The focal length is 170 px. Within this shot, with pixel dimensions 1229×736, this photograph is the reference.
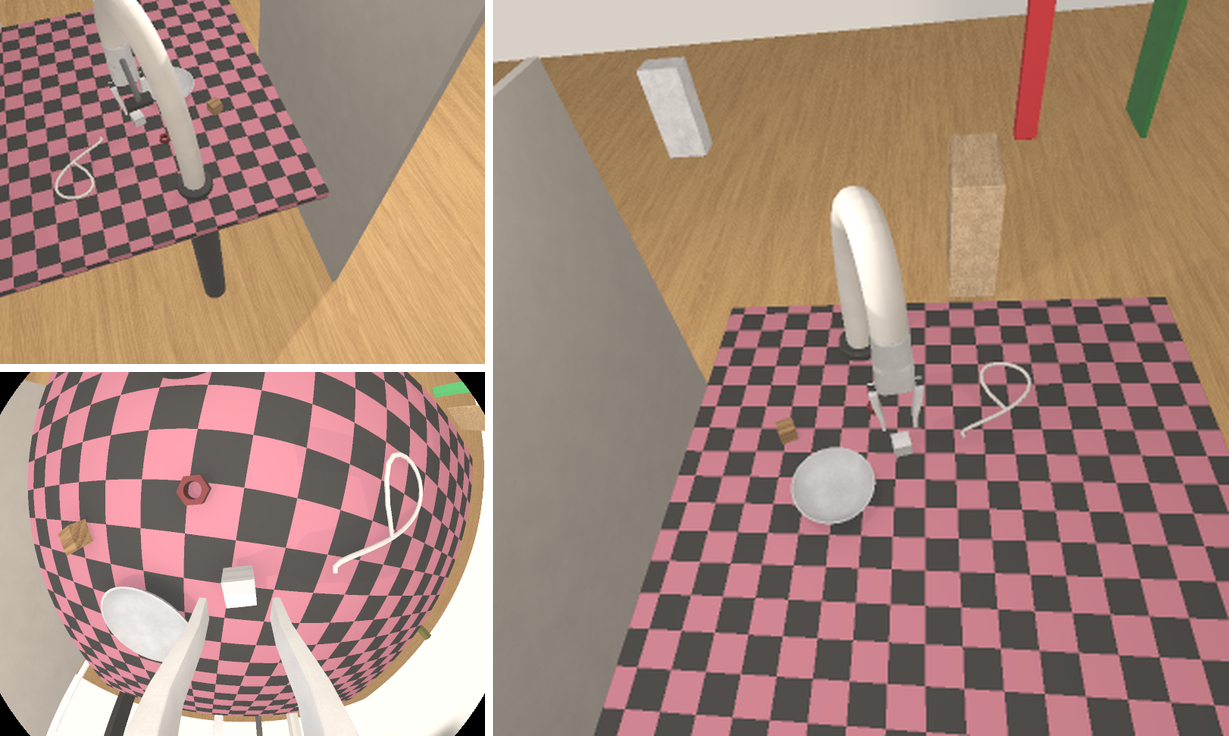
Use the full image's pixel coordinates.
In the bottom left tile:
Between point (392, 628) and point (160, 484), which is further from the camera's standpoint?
point (392, 628)

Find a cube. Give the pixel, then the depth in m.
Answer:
[75, 536], 0.133 m

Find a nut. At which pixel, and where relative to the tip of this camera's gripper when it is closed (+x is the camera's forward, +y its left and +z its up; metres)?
(184,490), offset (0.015, 0.049, 0.097)

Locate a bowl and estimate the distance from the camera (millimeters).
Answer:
(143,620), 206 millimeters

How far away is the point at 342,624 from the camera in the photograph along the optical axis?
225 millimetres

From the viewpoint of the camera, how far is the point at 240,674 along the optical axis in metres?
0.268

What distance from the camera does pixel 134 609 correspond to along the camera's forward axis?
19.8cm

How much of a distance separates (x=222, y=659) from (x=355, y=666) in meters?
0.328

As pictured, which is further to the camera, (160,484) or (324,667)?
(324,667)

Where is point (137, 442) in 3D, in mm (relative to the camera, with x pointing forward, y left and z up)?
(126, 104, 110)

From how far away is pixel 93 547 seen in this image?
0.166m

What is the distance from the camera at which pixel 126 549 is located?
0.555ft

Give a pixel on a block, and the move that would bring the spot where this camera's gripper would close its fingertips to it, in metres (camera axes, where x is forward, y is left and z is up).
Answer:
(239, 587), offset (0.030, 0.001, 0.012)

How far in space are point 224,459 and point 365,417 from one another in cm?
16.9

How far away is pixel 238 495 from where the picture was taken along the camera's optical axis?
152mm

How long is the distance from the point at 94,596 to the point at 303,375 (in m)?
0.392

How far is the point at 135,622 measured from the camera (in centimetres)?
20.8

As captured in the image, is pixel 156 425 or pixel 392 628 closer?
pixel 156 425

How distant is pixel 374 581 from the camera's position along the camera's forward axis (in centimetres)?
19.7

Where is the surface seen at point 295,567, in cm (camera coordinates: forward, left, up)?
(18.2, -5.7, -1.4)

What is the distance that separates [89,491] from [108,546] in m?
0.072
